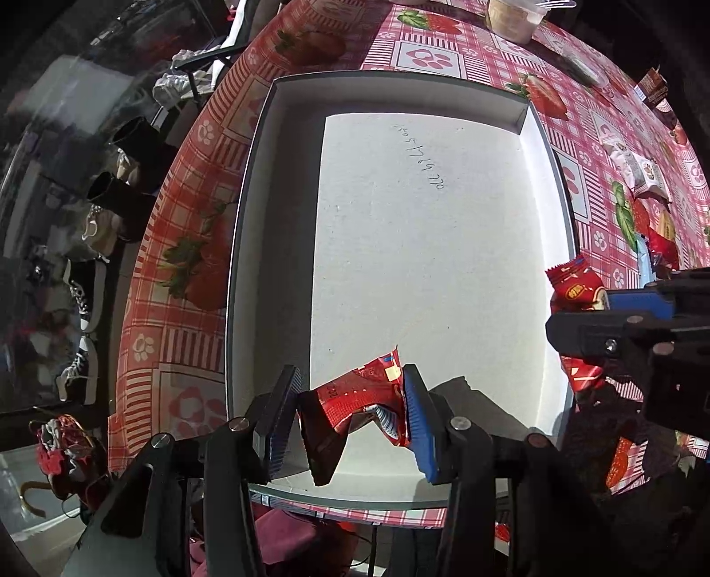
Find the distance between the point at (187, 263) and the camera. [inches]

6.5 inches

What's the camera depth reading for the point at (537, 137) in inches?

6.1 inches

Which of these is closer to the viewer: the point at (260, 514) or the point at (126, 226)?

the point at (260, 514)

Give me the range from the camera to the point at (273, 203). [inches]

7.3 inches

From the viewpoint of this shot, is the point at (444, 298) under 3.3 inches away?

no

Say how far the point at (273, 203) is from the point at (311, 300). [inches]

3.0 inches

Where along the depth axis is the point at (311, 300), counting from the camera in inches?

7.1 inches

